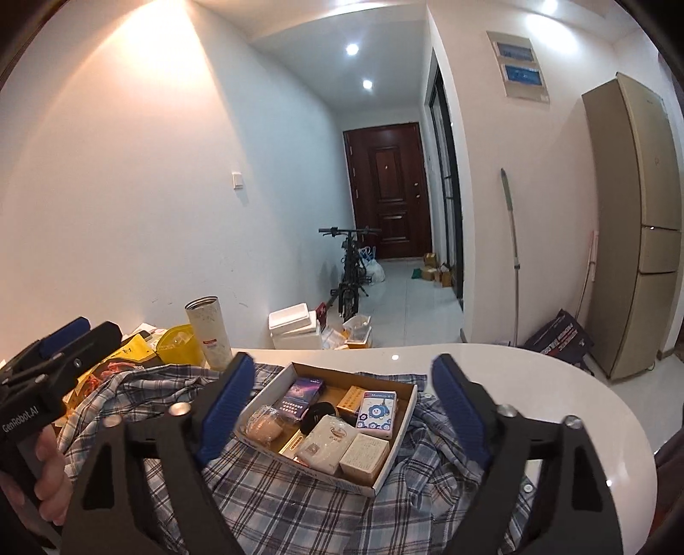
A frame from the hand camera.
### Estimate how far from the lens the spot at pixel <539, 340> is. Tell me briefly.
Looking through the camera, the spot at pixel <539, 340> is about 50.8in away.

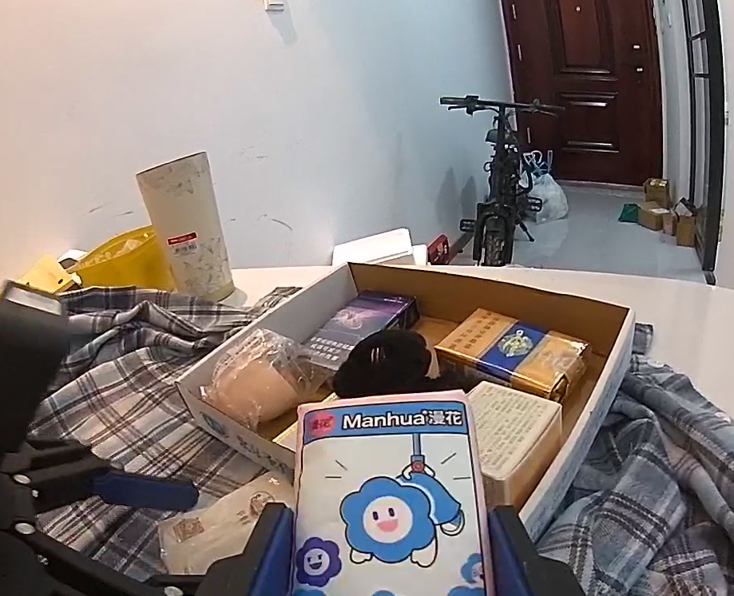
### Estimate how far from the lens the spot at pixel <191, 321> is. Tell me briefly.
Looking through the camera, the spot at pixel <191, 321> is about 17.8in away.

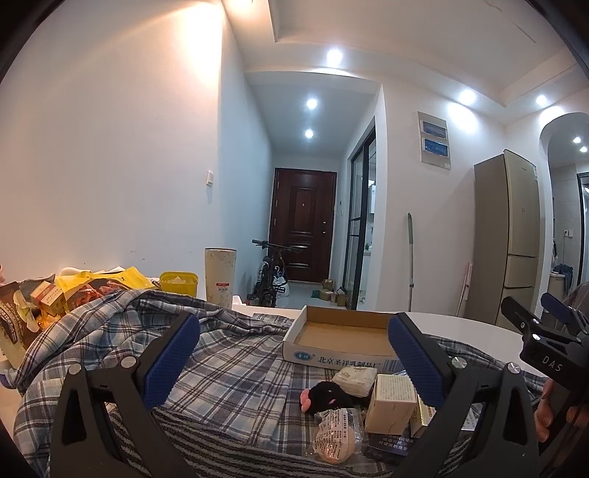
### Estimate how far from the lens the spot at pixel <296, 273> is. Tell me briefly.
Looking through the camera, the spot at pixel <296, 273> is about 170.9in away.

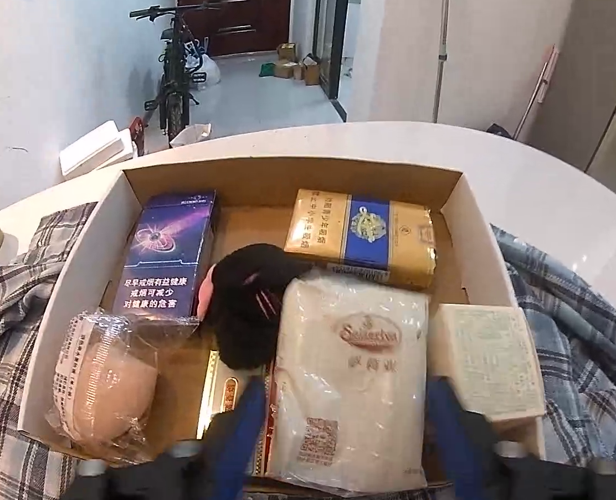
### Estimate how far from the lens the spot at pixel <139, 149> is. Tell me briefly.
Looking through the camera, the spot at pixel <139, 149> is about 54.7in away.

